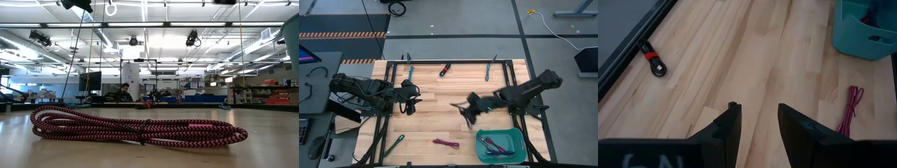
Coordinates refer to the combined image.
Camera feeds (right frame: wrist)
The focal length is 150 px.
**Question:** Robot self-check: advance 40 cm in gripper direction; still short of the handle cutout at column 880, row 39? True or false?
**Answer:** false

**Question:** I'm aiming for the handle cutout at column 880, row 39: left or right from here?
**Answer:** right

